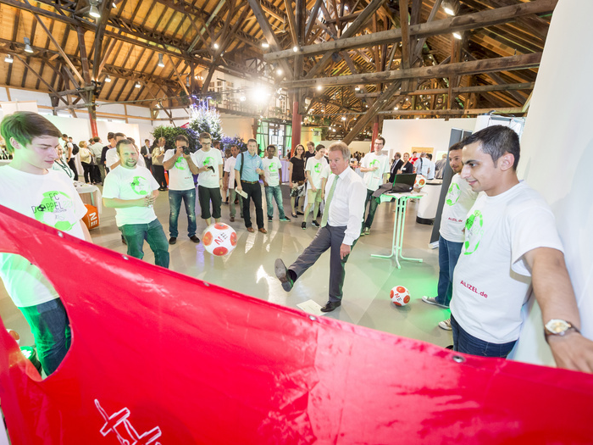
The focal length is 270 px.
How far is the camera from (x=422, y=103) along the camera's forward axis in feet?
71.8

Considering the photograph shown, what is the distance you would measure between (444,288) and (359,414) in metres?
3.03

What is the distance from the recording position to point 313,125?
2978 cm

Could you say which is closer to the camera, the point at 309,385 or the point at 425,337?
the point at 309,385

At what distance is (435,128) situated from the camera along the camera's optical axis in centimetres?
1360

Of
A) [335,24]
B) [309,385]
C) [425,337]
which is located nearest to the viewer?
[309,385]

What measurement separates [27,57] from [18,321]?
21812 mm

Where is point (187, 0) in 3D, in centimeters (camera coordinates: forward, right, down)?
(1434, -585, -1190)

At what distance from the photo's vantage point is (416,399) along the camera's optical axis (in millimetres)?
710

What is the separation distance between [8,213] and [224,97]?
77.0 ft

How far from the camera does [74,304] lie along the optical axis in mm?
1091

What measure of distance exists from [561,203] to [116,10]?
18.9 m

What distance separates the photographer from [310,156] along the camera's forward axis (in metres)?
7.51

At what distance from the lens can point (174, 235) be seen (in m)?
5.18

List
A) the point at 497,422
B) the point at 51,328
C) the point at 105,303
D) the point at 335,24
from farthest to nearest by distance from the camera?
the point at 335,24
the point at 51,328
the point at 105,303
the point at 497,422

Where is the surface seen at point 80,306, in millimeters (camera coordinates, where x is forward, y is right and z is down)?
(1088, -893, 346)

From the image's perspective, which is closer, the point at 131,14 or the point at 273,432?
the point at 273,432

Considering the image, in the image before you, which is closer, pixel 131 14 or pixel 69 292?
pixel 69 292

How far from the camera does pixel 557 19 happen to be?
2.77 m

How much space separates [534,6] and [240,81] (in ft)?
67.8

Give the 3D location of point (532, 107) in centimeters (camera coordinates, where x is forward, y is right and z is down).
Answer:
(344, 291, -142)

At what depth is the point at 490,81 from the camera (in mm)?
14528

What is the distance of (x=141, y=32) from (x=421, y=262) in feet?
60.2
